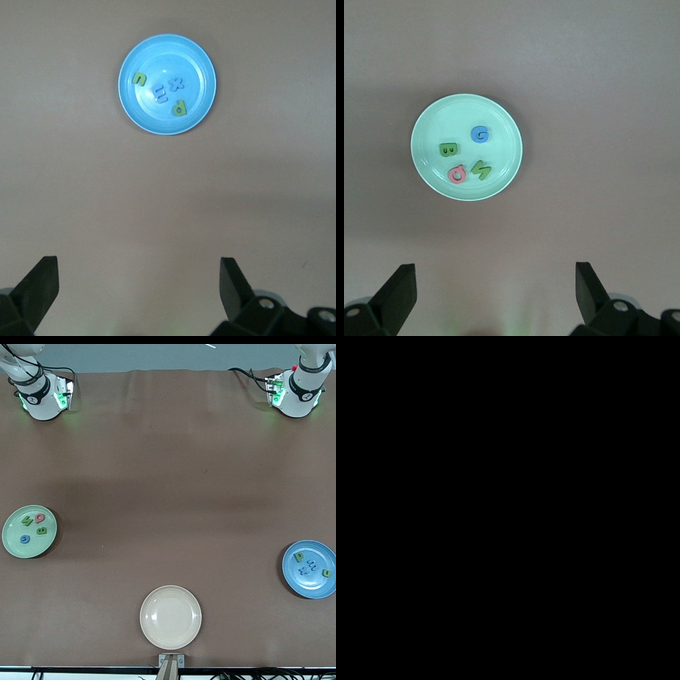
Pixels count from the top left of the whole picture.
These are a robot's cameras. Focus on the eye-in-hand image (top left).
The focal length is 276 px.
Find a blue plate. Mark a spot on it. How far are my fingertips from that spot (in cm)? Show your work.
Where the fingertips would meet: at (138, 272), depth ≈ 16.4 cm
Blue plate: at (200, 63), depth ≈ 55.7 cm
Ahead = object depth - fingertip depth = 55.7 - 16.4 = 39.3 cm
Right of the fingertips ≈ 10.0 cm
Down from the fingertips ≈ -27.7 cm
Total distance = sqrt(ahead^2 + right^2 + down^2) = sqrt(39.3^2 + 10.0^2 + (-27.7)^2) = 49.1 cm
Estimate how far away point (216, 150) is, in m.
0.599
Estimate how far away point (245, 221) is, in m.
0.622
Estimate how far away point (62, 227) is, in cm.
64.9
